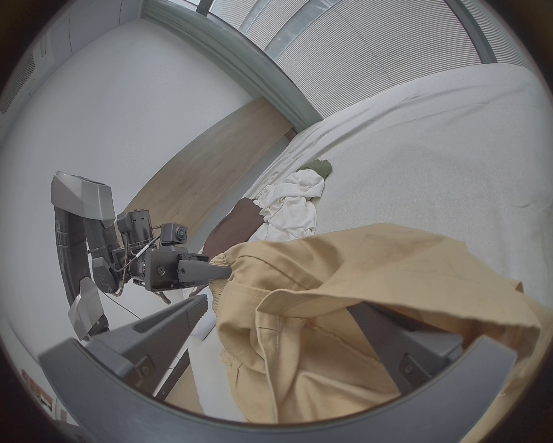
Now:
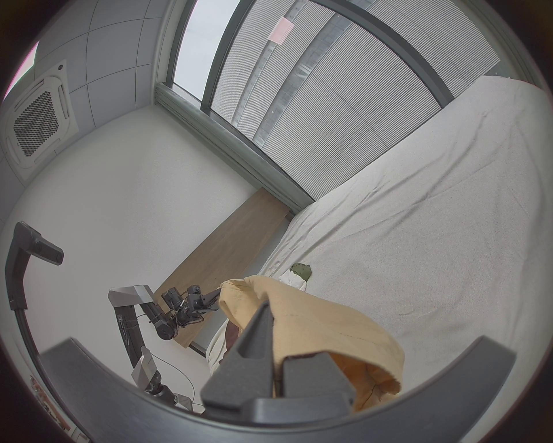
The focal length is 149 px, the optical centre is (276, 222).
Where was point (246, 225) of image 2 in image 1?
[238, 134]
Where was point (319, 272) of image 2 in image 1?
[346, 166]
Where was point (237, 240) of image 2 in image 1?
[226, 150]
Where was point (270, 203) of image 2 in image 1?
[270, 114]
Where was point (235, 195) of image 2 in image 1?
[228, 102]
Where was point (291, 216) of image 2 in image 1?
[293, 134]
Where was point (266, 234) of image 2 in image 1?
[262, 147]
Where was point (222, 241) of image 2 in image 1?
[207, 149]
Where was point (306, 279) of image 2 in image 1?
[324, 176]
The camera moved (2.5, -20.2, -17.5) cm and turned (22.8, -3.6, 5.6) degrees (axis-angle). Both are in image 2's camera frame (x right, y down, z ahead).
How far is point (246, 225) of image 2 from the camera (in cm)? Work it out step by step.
In image 1: (238, 134)
Lens distortion: too large to triangulate
Depth by eye ≈ 128.5 cm
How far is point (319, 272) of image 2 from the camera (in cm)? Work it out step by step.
In image 1: (346, 166)
Lens distortion: too large to triangulate
Depth by eye ≈ 52.8 cm
